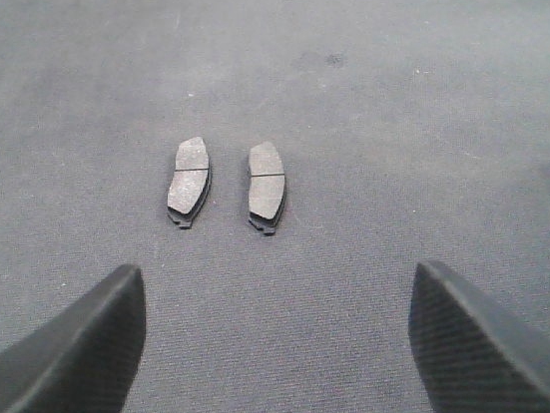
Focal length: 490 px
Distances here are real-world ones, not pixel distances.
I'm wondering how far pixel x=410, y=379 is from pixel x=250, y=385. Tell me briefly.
Straight-line distance, pixel x=250, y=385 to pixel x=410, y=379: 11.3 cm.

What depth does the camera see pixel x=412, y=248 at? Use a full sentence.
Pixel x=412, y=248 sits 42.6 cm from the camera.

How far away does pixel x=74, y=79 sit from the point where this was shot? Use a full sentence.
From the lens, pixel x=74, y=79 is about 59.8 cm away.

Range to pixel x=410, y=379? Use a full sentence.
Pixel x=410, y=379 is at a depth of 35.6 cm.

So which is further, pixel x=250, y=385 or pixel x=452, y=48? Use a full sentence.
In terms of distance to the camera, between pixel x=250, y=385 and pixel x=452, y=48 the larger belongs to pixel x=452, y=48.

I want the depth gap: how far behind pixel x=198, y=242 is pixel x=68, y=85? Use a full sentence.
Subtracting the depth of pixel x=198, y=242 from that of pixel x=68, y=85 gives 15.6 cm.

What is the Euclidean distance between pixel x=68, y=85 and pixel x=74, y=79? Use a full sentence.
As the crow flies, pixel x=68, y=85 to pixel x=74, y=79 is 1.3 cm.

